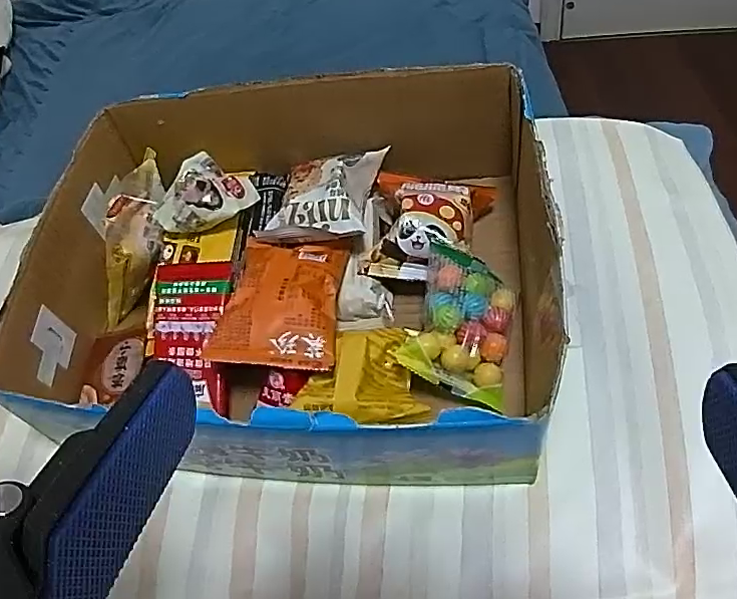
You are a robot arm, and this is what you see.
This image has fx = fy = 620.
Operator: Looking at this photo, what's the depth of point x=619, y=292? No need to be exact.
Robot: 0.39 meters
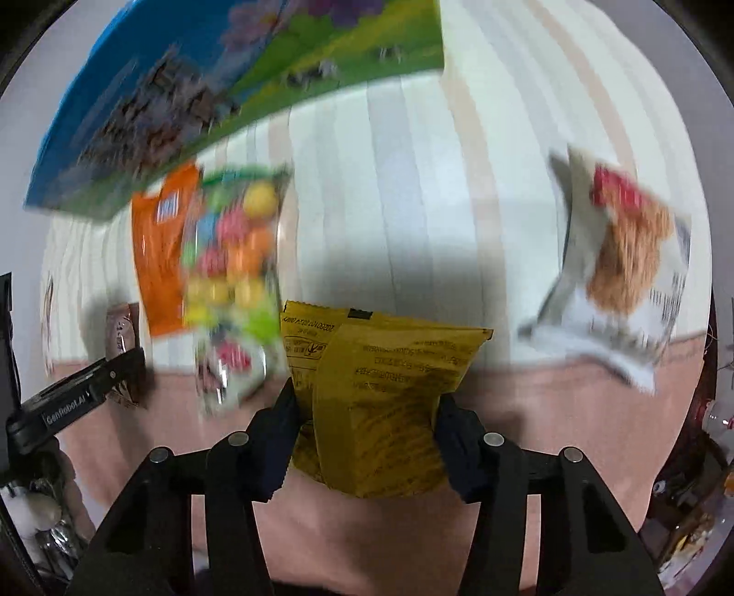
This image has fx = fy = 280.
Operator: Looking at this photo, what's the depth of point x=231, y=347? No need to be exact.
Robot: 0.14 meters
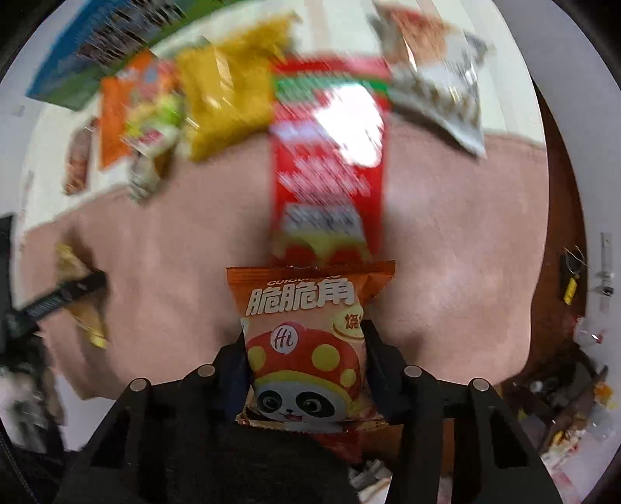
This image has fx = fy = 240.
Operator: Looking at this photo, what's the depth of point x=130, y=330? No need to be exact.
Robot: 0.18 meters
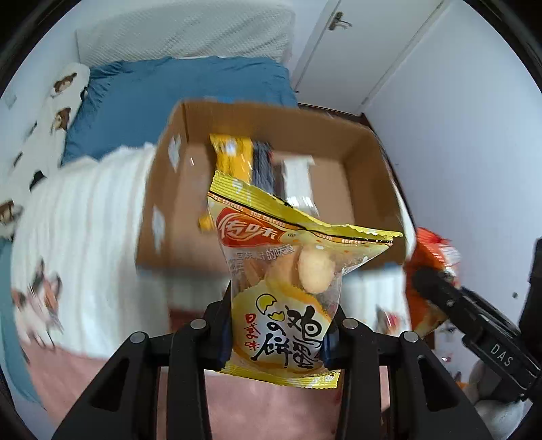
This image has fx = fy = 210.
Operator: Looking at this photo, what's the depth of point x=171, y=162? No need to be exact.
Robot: 0.26 meters
